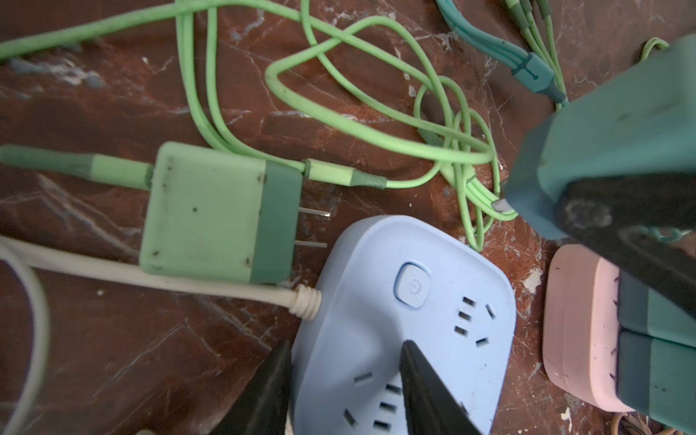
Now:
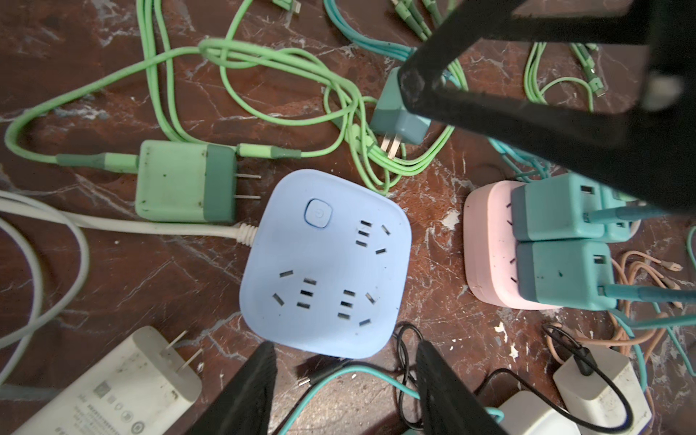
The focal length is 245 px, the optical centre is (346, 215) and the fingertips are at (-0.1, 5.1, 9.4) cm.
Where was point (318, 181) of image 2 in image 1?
[416, 236]
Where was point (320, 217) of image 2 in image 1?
[417, 292]
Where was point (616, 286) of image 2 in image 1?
out of view
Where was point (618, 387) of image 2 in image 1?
out of view
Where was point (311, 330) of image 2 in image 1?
out of view
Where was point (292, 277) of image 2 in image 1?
[370, 382]
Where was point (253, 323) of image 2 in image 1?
out of view
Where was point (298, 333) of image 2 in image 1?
out of view
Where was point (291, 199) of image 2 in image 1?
[379, 262]
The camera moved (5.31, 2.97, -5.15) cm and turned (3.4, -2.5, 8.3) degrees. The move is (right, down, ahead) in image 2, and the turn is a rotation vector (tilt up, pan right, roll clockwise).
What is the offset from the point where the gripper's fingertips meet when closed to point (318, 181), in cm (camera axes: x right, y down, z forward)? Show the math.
Same point in image 1: (416, 236)
Lens distortion: small
With the camera's turn undone = (416, 236) rotated by (-3.4, 2.5, -8.3) degrees = (432, 240)
Shift in x = 432 − 318 = 114 px
Pixels from centre = 432 − 346 = 86 px
Depth = (focal length × move right − pixels from centre × move ahead) / shift = (245 × 5.31 − 86 × (-5.15)) / 114 = (1300.95 − (-442.9)) / 114 = 1743.85 / 114 = 15.3 cm
Right of the camera = (x − centre x) × depth / focal length = (318 − 346) × 15.3 / 245 = -1.7 cm
Down from the camera = (y − centre y) × depth / focal length = (181 − 215) × 15.3 / 245 = -2.1 cm
Offset = (right, down, depth) − fingertips = (-1.7, -2.1, 15.3) − (-0.1, 5.1, 9.4) = (-1.6, -7.2, 5.9) cm
Between the fingers? no
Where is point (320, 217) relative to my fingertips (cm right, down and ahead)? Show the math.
Same point in image 1: (417, 292)
Lens distortion: small
With the camera's turn undone = (417, 292) rotated by (-3.4, 2.5, -8.3) degrees = (442, 297)
Shift in x = 442 − 320 = 122 px
Pixels from centre = 442 − 346 = 96 px
Depth = (focal length × move right − pixels from centre × move ahead) / shift = (245 × 5.31 − 96 × (-5.15)) / 122 = (1300.95 − (-494.4)) / 122 = 1795.35 / 122 = 14.7 cm
Right of the camera = (x − centre x) × depth / focal length = (320 − 346) × 14.7 / 245 = -1.6 cm
Down from the camera = (y − centre y) × depth / focal length = (217 − 215) × 14.7 / 245 = 0.1 cm
Offset = (right, down, depth) − fingertips = (-1.6, 0.1, 14.7) − (-0.1, 5.1, 9.4) = (-1.5, -5.0, 5.3) cm
Between the fingers? no
